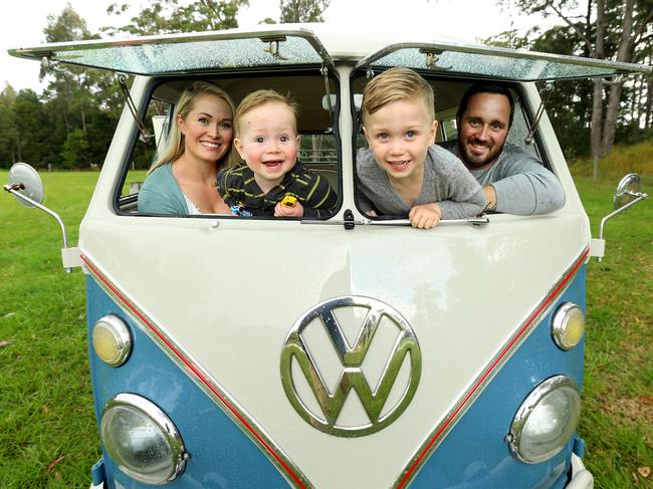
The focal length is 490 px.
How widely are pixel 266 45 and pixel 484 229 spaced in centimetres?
90

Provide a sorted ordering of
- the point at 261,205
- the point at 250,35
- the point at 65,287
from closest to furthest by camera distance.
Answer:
the point at 250,35 → the point at 261,205 → the point at 65,287

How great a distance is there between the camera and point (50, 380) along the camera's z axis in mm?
3389

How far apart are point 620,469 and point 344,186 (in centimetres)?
204

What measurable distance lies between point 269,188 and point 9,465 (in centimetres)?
206

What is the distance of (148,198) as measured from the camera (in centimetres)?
196

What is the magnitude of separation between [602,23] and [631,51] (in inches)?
70.1

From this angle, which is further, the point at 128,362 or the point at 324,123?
the point at 324,123

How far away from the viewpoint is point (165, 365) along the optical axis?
1.54 meters

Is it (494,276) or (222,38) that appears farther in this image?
(494,276)

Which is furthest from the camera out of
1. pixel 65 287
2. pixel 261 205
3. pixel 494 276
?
pixel 65 287

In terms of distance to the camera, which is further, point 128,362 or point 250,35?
point 128,362

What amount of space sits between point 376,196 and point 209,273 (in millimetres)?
657

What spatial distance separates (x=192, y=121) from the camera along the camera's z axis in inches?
81.0

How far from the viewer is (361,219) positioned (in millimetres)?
1577

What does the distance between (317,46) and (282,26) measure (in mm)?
113

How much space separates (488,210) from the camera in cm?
181

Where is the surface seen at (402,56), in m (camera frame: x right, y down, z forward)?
(0.25, -0.62, 1.62)

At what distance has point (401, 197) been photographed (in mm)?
1793

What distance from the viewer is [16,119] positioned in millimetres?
47875

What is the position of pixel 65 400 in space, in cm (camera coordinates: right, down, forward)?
(-167, 100, 315)

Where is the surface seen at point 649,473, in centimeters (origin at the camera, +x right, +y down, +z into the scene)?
(156, 111, 238)

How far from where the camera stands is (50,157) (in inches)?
1876
